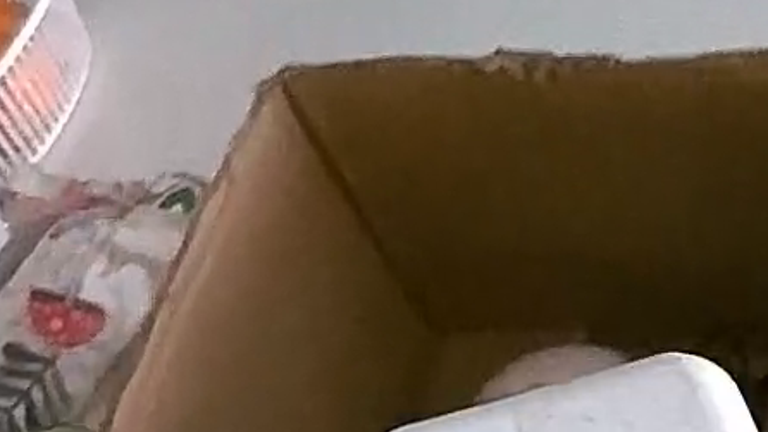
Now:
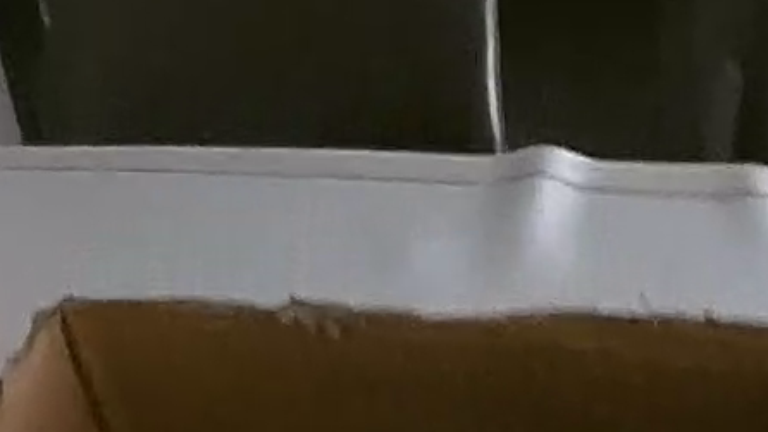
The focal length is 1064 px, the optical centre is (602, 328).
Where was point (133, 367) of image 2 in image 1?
[357, 122]
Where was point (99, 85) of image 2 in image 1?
out of view
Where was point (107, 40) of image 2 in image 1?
out of view
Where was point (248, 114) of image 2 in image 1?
out of view
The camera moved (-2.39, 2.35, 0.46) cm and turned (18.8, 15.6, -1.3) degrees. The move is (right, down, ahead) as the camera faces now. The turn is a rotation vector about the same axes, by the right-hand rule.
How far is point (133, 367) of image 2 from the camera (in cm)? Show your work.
In image 1: (357, 122)
Lens distortion: too large to triangulate
Estimated depth ~ 28.8 cm
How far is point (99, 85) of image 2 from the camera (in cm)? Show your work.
In image 1: out of view, so can't triangulate
Estimated depth ~ 71.0 cm
